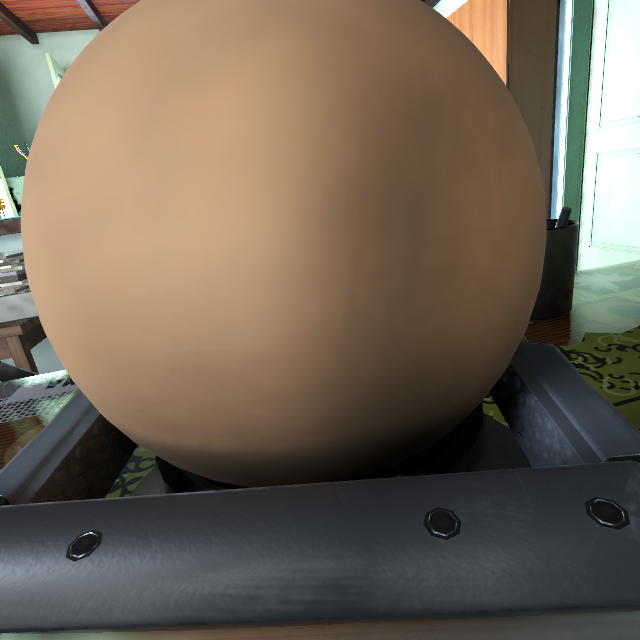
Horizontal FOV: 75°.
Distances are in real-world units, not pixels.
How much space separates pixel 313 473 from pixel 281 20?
7.9 cm

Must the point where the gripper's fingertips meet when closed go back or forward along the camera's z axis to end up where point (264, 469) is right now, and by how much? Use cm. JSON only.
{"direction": "back", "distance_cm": 7.2}

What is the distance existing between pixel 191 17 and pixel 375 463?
0.09 meters

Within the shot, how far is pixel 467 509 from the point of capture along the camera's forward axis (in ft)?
0.18

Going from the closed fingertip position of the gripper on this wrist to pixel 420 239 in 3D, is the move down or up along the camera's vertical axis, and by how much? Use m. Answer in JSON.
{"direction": "up", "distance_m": 0.023}

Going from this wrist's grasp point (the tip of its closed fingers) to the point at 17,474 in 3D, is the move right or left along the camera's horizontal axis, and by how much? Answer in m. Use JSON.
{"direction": "left", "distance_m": 0.066}

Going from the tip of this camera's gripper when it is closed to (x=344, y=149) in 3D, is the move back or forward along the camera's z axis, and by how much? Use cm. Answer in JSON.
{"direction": "back", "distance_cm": 9.3}

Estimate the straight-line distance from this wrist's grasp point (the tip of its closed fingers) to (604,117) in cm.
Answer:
363.7

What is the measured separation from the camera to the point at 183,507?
2.49 inches

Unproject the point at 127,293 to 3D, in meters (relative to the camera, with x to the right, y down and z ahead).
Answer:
(-0.030, -0.004, 0.064)

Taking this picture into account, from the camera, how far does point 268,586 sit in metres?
0.05

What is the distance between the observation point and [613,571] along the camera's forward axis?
0.153 ft

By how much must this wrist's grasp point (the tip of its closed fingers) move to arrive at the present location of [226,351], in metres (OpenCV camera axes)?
(-0.012, -0.006, -0.089)

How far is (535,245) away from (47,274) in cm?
9.2

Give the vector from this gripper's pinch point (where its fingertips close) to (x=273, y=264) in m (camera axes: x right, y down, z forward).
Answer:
(-0.004, -0.018, -0.094)

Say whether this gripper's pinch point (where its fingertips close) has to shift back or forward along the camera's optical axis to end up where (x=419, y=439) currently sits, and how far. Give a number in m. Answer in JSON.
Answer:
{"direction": "back", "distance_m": 0.068}

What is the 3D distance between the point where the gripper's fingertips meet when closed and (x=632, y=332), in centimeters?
41.5

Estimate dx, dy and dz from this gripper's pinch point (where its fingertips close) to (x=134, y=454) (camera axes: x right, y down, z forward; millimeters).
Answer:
(-144, 96, 175)

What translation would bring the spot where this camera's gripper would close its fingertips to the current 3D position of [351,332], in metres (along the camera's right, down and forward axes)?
(0.007, -0.008, -0.090)

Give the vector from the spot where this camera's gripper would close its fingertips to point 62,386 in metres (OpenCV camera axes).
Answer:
(-0.298, 0.067, 0.331)
